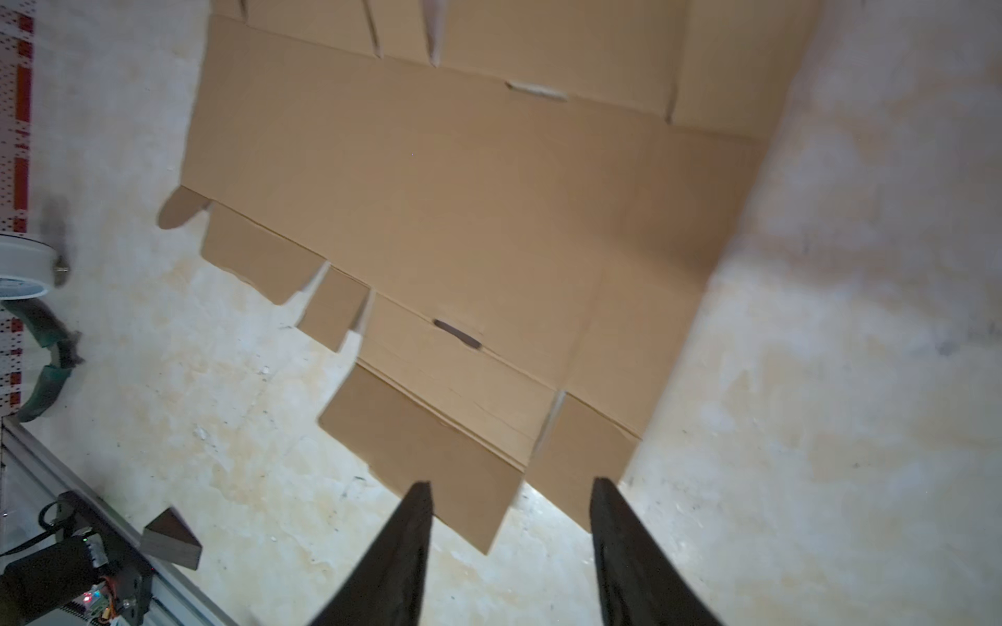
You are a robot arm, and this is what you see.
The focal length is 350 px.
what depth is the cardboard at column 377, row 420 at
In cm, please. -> 26.0 centimeters
